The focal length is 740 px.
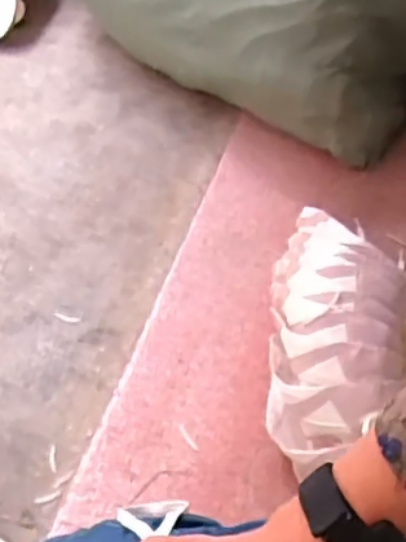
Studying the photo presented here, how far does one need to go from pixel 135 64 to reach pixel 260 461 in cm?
81.4

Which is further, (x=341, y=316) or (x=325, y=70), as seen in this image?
(x=325, y=70)

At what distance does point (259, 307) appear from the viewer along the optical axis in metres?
1.088

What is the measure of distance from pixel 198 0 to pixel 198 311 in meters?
0.494

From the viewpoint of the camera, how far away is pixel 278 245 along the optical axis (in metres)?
1.154

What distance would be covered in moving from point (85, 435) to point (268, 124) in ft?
1.930

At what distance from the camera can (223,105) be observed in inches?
52.15

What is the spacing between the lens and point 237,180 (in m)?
1.196

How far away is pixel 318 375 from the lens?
0.841 m

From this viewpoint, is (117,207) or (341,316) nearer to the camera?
(341,316)

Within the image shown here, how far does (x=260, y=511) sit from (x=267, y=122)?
633 millimetres

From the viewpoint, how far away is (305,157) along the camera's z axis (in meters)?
1.233

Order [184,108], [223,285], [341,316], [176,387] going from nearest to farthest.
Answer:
[341,316]
[176,387]
[223,285]
[184,108]

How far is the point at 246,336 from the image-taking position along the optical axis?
41.59 inches

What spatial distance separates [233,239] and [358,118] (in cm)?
28.7

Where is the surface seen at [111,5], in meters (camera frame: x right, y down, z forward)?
(-0.157, -0.462, 1.319)

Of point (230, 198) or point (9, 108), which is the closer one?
point (230, 198)

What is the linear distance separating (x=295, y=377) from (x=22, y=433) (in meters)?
0.371

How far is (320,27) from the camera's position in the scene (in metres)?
1.072

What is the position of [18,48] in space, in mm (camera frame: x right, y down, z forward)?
(-349, -424, 1456)

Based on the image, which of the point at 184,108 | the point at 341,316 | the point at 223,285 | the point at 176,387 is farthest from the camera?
the point at 184,108

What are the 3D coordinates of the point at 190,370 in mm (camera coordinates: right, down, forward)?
(-16, 137, 1013)

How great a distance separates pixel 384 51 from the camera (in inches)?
44.74
